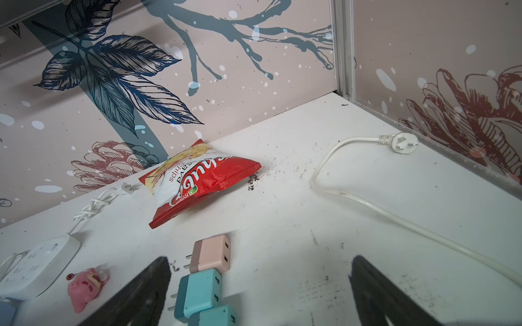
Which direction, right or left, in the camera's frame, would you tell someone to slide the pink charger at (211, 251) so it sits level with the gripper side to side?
right

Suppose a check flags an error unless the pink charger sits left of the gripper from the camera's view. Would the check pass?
yes

